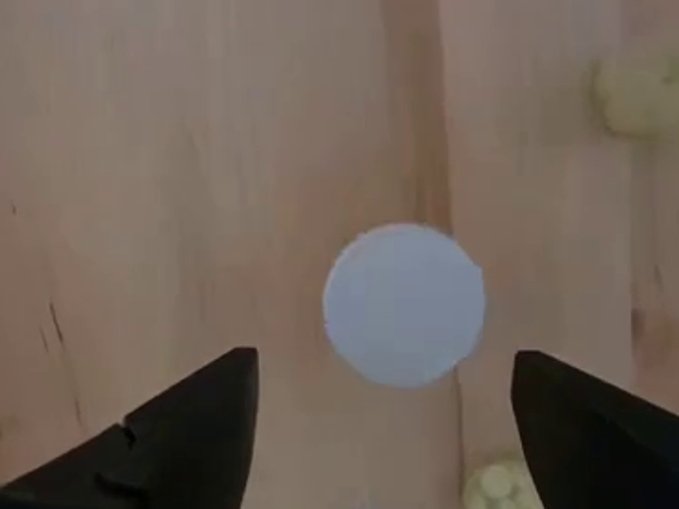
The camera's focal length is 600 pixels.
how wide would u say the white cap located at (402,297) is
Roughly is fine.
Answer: about 3 centimeters
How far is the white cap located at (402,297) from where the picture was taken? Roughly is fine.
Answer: about 10 centimeters
